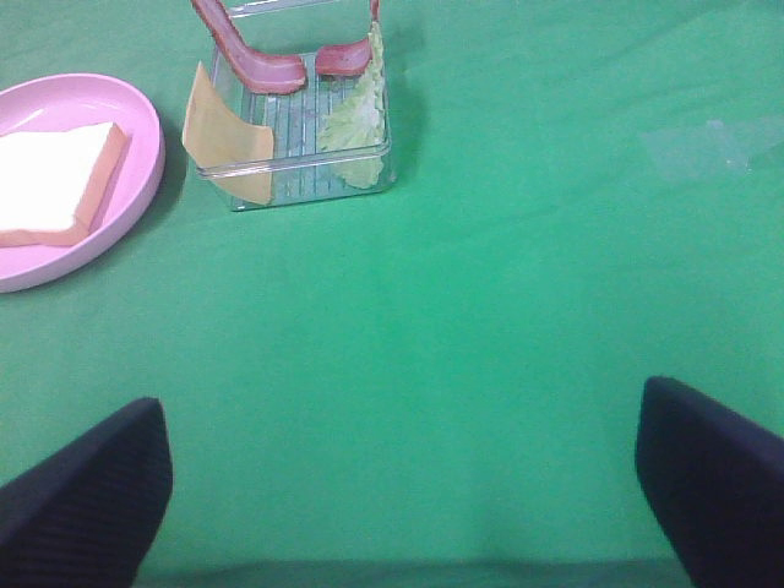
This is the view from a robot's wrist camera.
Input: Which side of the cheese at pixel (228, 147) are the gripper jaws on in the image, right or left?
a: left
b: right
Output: b
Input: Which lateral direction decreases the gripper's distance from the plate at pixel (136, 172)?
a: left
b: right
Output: a
